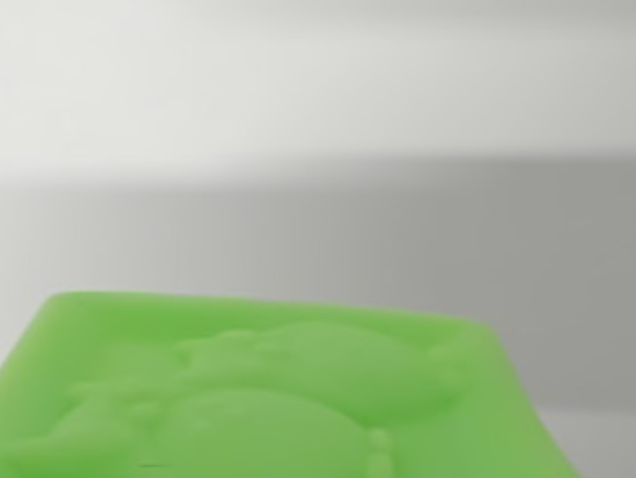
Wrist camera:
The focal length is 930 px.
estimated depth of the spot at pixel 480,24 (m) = 0.192
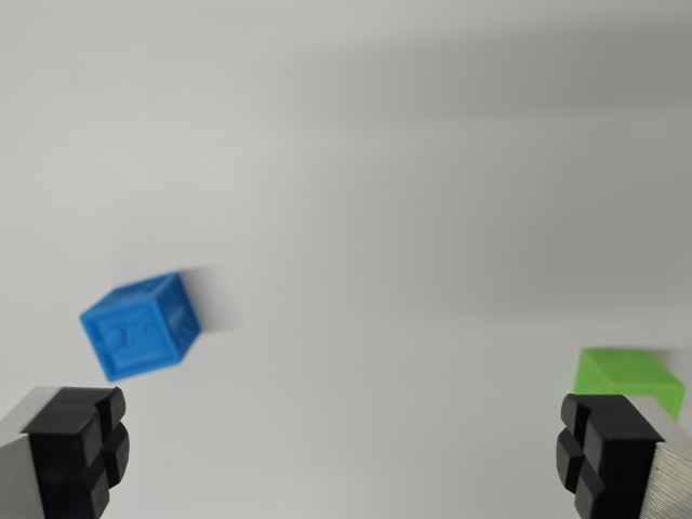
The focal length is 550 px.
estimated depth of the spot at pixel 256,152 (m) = 0.391
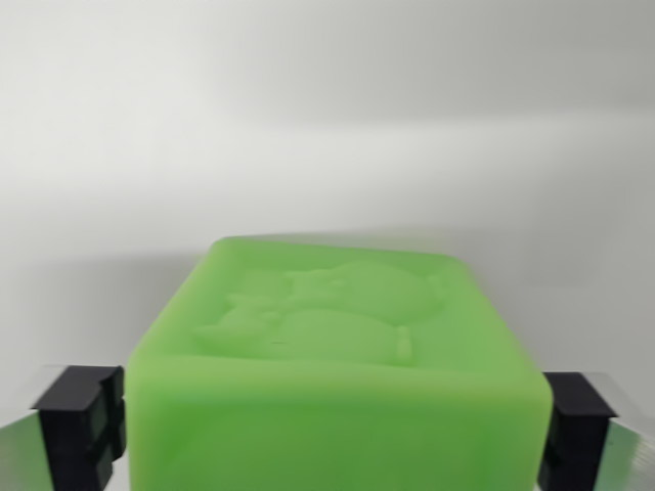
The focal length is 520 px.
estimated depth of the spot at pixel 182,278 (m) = 0.109
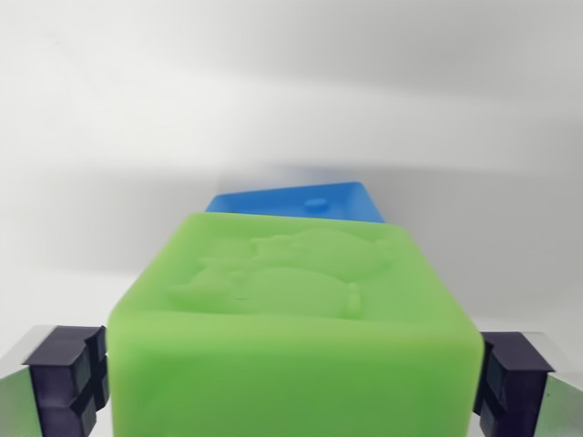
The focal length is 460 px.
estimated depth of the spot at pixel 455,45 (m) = 0.152
